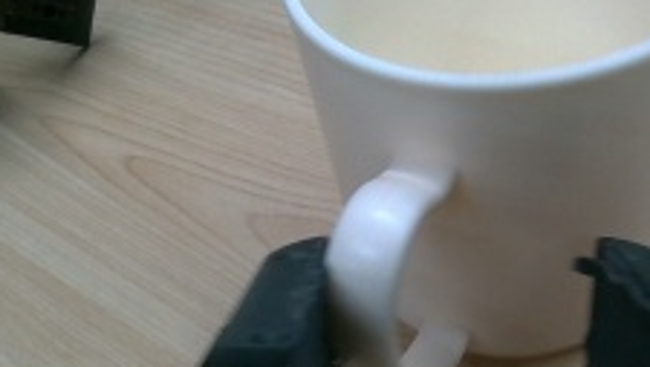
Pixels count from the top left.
> Point to a mug.
(524, 119)
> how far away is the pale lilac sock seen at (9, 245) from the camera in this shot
I can't answer that: there isn't a pale lilac sock in the photo.
